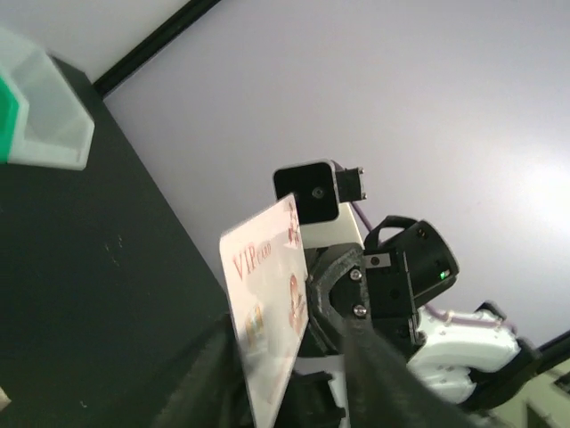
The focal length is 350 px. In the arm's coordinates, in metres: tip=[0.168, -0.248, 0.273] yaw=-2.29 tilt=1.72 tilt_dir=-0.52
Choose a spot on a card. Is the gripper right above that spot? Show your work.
Card: pixel (262, 254)
Going straight down, the gripper lands at: (269, 349)
Gap right in the picture ≈ -0.020 m
Gap up in the picture ≈ 0.013 m
Picture right, in the arm's axes = (cos(yaw), sin(yaw)) = (cos(-2.29), sin(-2.29)) = (-0.659, -0.752)
Picture up, in the arm's axes = (-sin(yaw), cos(yaw)) = (0.752, -0.659)
Move = gap right × picture right + gap up × picture up = -0.020 × (-0.659, -0.752) + 0.013 × (0.752, -0.659) = (0.023, 0.006) m
Goal = tip + move = (0.168, -0.248) + (0.023, 0.006) = (0.191, -0.242) m
Distance to move = √(0.023² + 0.006²) = 0.024 m
Lined up (within 0.02 m)? 0.024 ≥ 0.02, so no
